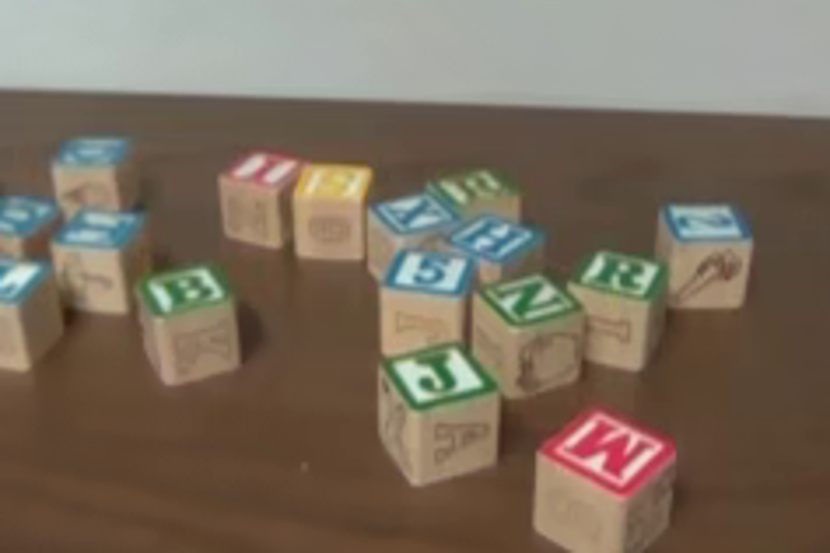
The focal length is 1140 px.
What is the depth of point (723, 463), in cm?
36.2
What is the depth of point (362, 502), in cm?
35.6
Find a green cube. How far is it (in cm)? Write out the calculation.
Location: (436, 407)
Edges: (439, 348), (439, 481)
Size in the image = 481 - 348 = 133 px
Real size ≈ 4.2 cm
Distance = focal length × real size / size in the image = 1140 × 4.2 / 133 = 36.0 cm
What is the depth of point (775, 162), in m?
0.542
